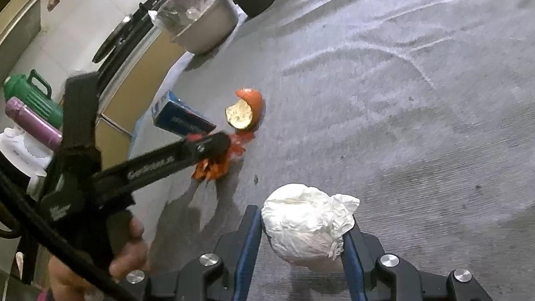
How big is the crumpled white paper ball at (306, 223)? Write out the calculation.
True span: about 3.5 cm
Edge pixels: (296, 264), (315, 187)
Span in pixels = sqrt((315 - 296)^2 + (264 - 187)^2) = 79 px
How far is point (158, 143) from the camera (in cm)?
40.1
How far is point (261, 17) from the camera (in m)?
0.45
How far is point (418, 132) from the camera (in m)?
0.16
